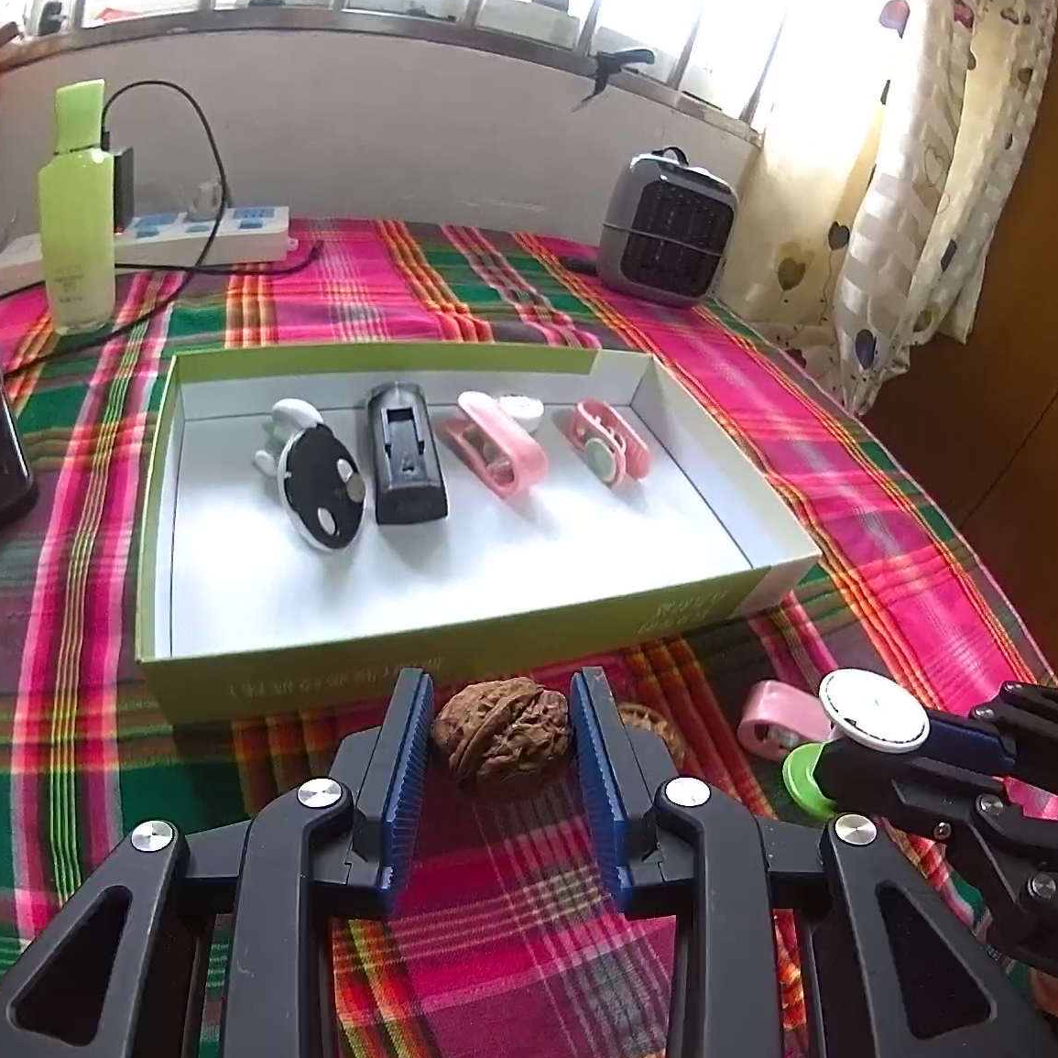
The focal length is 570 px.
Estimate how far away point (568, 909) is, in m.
0.131
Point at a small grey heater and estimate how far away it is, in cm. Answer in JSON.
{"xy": [666, 226], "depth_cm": 41.6}
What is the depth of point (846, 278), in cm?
53.9
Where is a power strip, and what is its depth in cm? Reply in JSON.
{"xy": [199, 235], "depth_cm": 32.3}
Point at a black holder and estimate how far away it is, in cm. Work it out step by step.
Pixel: (407, 455)
Endpoints: (372, 456), (435, 451)
Apparent size = √((435 − 372)² + (456 − 451)²) = 63 px
Actual size ≈ 2.4 cm
Distance = focal length × actual size / apparent size = 570 × 2.4 / 63 = 21.7 cm
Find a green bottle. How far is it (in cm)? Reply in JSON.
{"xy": [77, 208], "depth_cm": 20.4}
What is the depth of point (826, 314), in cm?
71.1
